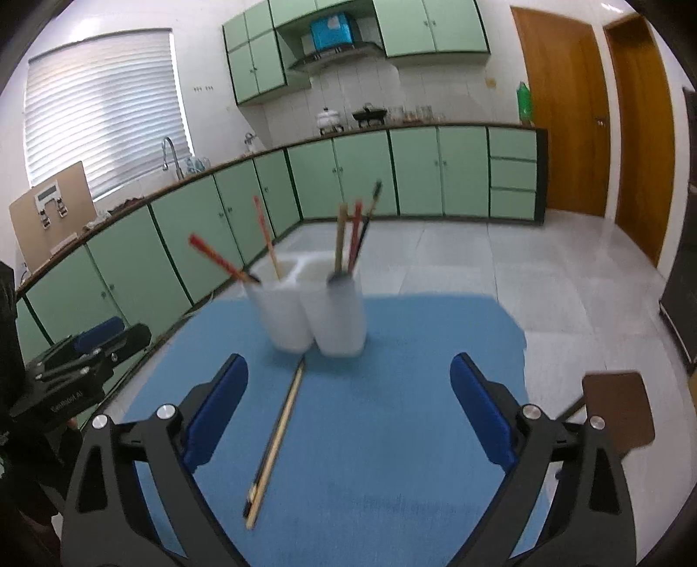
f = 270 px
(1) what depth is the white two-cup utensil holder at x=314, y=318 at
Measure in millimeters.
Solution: ~322 mm.
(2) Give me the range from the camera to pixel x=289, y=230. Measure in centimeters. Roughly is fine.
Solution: ~229 cm.
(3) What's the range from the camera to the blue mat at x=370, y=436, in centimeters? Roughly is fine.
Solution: ~25 cm.
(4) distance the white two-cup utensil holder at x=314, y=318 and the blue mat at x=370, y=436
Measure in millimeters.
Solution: ~153 mm.
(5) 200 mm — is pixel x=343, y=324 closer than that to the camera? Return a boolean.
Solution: False
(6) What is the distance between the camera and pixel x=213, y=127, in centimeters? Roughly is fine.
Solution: ~189 cm.
